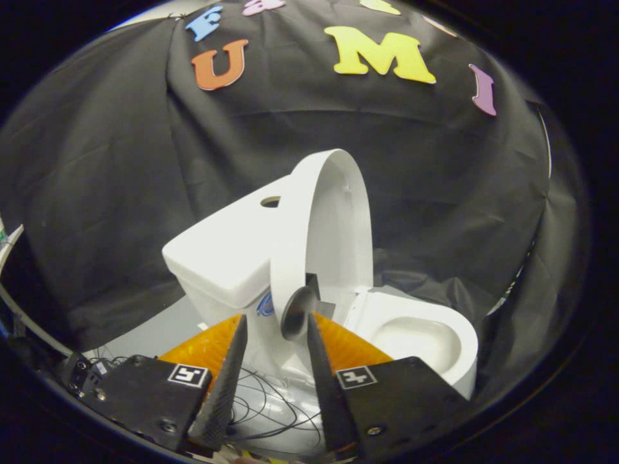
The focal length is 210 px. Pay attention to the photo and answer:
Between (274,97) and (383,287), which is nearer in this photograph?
(274,97)

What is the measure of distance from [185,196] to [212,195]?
0.167 meters

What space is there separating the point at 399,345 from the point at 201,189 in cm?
120.1

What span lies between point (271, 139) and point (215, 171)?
1.241 feet

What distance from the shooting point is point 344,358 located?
8.6 cm

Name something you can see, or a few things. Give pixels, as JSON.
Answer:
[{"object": "round grey knob", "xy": [296, 312]}, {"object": "lid", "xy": [329, 225]}]

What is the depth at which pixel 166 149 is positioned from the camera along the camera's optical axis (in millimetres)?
804

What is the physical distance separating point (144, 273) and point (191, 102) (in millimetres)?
1084

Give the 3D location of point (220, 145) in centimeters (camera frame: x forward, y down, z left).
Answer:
(87.6, -49.9, 42.4)

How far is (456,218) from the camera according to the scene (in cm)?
86.8

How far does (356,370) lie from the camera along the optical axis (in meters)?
0.069

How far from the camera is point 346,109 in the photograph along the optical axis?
69.7 centimetres

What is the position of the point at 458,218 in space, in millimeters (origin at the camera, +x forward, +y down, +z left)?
(862, -80, -774)

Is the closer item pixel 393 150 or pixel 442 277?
pixel 393 150

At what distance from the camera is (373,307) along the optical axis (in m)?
0.470

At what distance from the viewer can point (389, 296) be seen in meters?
0.494

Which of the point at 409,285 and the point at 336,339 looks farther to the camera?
the point at 409,285

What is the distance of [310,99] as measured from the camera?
0.695 m
